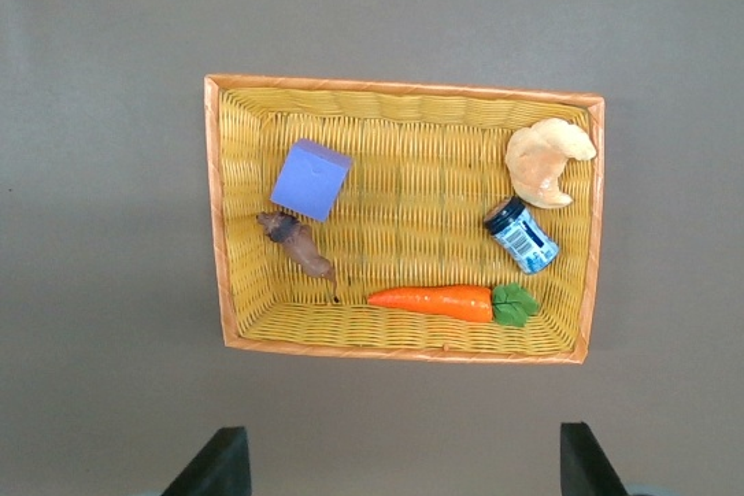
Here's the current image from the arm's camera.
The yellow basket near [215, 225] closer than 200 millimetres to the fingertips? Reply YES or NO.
NO
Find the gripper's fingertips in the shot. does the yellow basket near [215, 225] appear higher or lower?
higher
